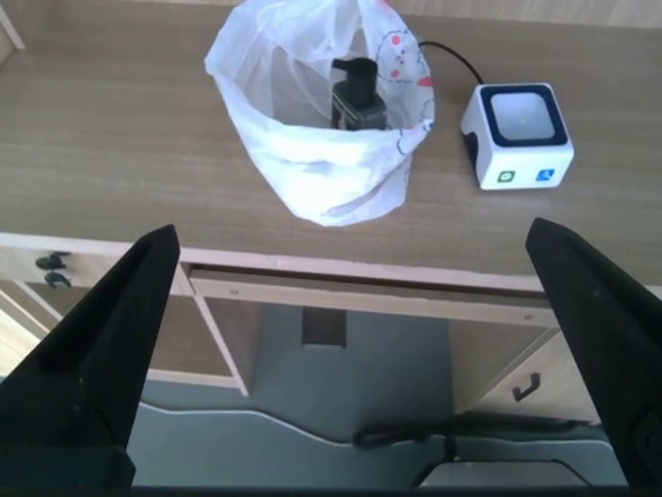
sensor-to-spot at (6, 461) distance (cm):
6.1
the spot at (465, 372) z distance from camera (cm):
104.6
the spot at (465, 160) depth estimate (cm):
57.9
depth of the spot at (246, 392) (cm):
108.0
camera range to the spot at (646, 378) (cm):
8.7
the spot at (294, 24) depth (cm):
61.8
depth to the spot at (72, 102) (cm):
60.6
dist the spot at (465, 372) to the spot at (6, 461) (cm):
107.4
